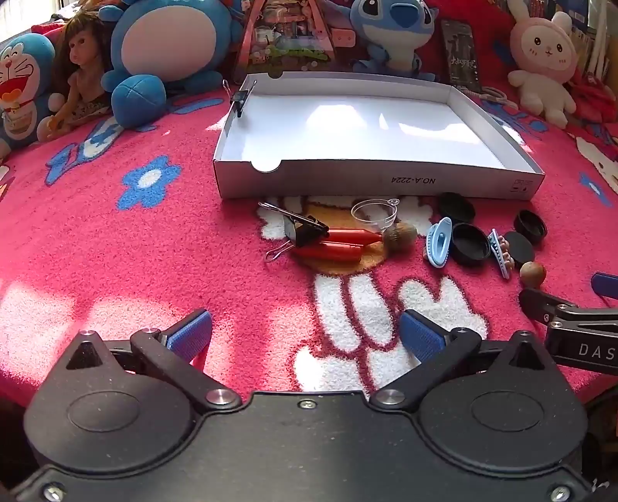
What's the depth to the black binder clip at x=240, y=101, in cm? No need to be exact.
27 centimetres.

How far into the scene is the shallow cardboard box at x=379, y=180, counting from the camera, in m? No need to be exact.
0.21 metres.

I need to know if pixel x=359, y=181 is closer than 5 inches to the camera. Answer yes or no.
No.

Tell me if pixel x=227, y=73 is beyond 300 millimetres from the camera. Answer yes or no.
Yes.

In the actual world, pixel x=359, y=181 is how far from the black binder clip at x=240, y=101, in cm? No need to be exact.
16 centimetres.

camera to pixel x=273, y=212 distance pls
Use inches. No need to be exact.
8 inches.

